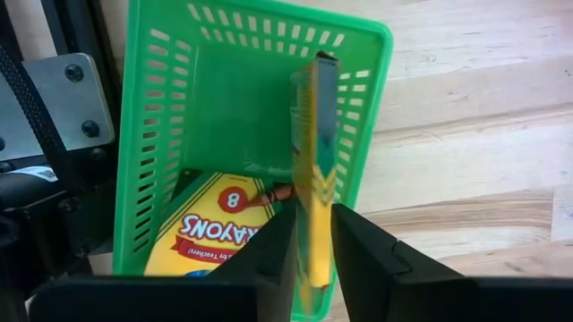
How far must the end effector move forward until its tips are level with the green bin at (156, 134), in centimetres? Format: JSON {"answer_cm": 4.8}
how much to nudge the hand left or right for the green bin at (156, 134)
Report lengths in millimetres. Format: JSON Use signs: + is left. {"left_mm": 79}
